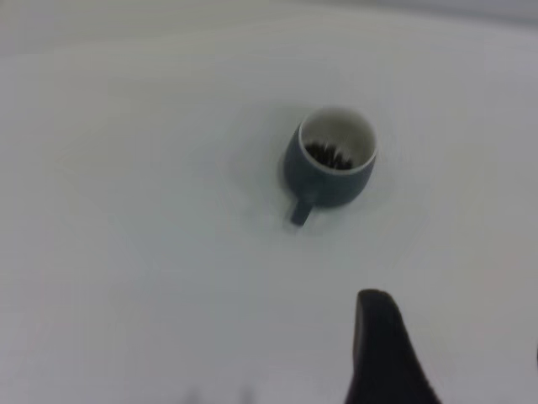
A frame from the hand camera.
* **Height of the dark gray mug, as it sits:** 6 centimetres
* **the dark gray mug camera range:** 52 centimetres
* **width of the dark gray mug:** 10 centimetres
